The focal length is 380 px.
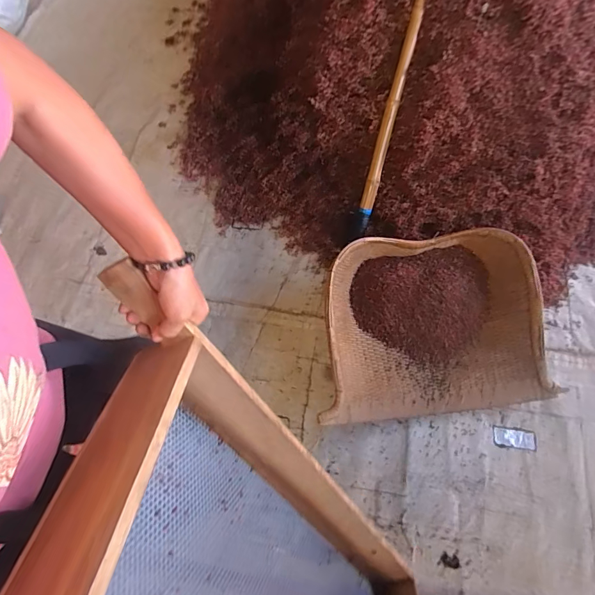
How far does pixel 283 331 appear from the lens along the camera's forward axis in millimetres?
1279

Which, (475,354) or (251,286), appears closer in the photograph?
(475,354)

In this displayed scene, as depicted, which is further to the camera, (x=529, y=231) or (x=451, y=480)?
(x=529, y=231)

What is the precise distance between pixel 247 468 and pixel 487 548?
0.814 meters

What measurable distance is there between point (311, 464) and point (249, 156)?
1.164 m

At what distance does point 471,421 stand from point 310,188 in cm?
93.5

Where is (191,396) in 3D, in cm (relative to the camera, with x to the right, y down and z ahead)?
(-15.4, 14.4, 55.6)

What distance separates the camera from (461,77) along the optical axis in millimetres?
1075

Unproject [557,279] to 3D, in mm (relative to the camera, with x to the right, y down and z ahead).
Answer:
(861, -58, 1268)

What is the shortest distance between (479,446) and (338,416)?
0.434 metres

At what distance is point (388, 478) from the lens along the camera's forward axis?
3.624 ft

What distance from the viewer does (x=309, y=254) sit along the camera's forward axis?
1.404 meters

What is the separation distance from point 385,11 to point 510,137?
0.518m

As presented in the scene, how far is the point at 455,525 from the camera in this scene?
1041 millimetres

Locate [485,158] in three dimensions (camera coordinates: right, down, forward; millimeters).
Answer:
(594, -439, 1208)

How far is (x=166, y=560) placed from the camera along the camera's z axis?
455mm

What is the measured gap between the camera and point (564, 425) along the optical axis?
112.6cm

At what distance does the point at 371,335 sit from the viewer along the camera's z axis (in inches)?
48.38

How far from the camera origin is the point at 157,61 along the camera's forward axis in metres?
1.774

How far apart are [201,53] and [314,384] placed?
4.977 ft

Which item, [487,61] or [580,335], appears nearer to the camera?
[487,61]
